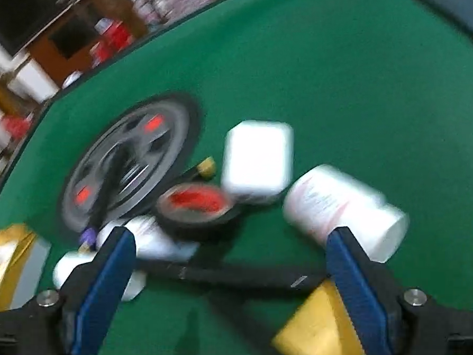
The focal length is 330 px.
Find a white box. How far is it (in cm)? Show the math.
Position in the image: (257, 159)
Opposite edges: (222, 160), (292, 164)
Span in the image = sqrt((292 - 222)^2 + (164 - 160)^2) = 70 px
True span: about 4.5 cm
Distance from the camera = focal length * true span / span in the image = 330 * 4.5 / 70 = 21.2 cm
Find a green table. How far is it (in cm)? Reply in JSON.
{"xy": [445, 103], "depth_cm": 19.7}
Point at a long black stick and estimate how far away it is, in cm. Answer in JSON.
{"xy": [234, 271], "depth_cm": 17.1}
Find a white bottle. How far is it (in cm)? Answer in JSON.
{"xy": [345, 210], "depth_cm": 15.1}
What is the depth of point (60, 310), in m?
0.07
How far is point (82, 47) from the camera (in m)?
2.29
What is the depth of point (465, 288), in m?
0.12
